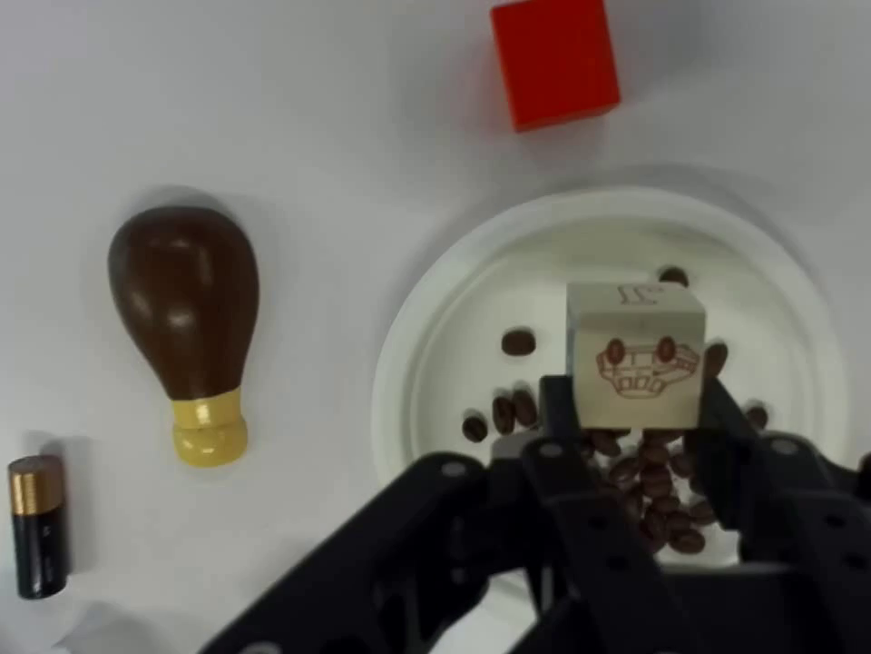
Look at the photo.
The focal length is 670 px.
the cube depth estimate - 15 cm
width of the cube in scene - 3 cm
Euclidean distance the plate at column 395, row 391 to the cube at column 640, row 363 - 9 cm
